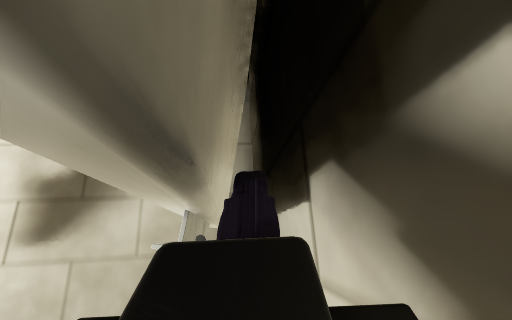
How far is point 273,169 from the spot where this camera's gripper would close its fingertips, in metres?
0.35

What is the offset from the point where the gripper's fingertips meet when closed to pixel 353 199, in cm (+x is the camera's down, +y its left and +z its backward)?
(1.6, -8.0, -2.1)

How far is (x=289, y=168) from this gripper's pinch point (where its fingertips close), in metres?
0.22

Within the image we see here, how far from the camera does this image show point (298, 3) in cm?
32.4

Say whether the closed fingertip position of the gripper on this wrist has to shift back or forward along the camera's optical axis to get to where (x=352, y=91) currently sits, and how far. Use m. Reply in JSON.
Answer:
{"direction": "forward", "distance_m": 0.020}

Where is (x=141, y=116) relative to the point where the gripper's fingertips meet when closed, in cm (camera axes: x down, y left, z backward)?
(-2.4, 2.0, 11.9)

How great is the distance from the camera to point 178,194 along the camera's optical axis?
12.3cm

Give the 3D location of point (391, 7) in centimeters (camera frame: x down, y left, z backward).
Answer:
(-9.1, -8.1, -14.3)

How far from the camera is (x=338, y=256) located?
216mm

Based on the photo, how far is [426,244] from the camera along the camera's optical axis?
12.0 centimetres

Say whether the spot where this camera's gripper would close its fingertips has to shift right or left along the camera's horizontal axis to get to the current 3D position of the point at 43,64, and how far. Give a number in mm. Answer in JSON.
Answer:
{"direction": "left", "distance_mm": 24}

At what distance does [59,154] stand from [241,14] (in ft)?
0.61

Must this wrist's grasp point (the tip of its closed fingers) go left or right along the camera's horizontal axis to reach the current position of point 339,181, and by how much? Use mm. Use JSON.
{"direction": "right", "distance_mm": 78}

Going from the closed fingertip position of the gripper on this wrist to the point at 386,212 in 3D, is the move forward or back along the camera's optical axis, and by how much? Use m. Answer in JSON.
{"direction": "back", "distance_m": 0.018}

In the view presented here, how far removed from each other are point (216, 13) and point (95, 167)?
2.82 inches

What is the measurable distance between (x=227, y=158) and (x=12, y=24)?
1.013 feet

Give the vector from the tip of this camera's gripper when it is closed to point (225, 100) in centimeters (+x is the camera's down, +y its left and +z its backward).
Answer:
(-6.0, 2.0, -1.1)

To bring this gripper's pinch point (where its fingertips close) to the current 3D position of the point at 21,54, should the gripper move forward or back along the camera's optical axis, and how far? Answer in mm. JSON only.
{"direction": "back", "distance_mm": 140}

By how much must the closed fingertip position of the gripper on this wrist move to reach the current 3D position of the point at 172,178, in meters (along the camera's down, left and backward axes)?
(-0.008, 0.029, 0.076)

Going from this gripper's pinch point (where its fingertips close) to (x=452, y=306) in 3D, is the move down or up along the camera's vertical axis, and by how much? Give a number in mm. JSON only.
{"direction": "down", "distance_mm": 50}
